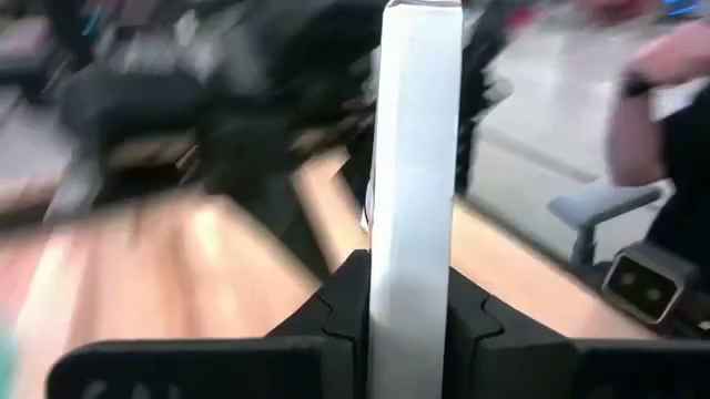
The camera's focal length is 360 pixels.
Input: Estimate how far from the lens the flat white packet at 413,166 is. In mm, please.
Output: 71mm.
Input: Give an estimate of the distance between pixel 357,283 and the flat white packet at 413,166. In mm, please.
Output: 29mm.
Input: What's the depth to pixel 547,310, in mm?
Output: 334mm.
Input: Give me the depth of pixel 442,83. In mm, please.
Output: 70mm.
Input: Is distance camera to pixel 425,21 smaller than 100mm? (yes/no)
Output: Yes.
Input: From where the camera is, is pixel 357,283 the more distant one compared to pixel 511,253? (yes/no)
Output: No.
